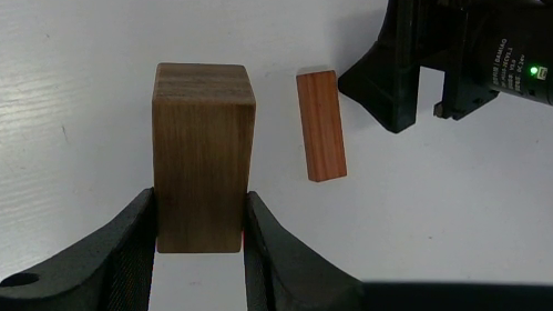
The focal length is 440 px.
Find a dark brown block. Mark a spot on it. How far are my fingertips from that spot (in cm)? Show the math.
Where the fingertips would meet: pixel (199, 197), depth: about 14.9 cm
Dark brown block: pixel (202, 103), depth: about 12.4 cm
Ahead = object depth - fingertip depth = 12.4 - 14.9 = -2.5 cm
Right of the fingertips: about 0.2 cm
Down from the fingertips: about -3.0 cm
Distance = sqrt(ahead^2 + right^2 + down^2) = sqrt((-2.5)^2 + 0.2^2 + (-3.0)^2) = 3.9 cm
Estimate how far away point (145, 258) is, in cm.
12.2
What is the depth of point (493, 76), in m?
0.259
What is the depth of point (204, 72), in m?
0.141
